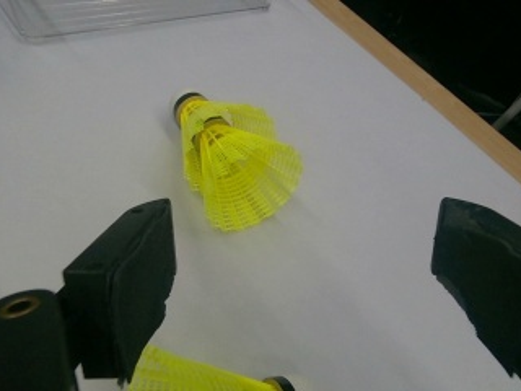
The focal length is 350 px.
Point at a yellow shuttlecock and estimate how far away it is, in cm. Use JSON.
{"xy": [233, 160], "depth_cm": 21.9}
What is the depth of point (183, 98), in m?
0.241
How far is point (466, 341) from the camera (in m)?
0.223
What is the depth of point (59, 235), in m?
0.189
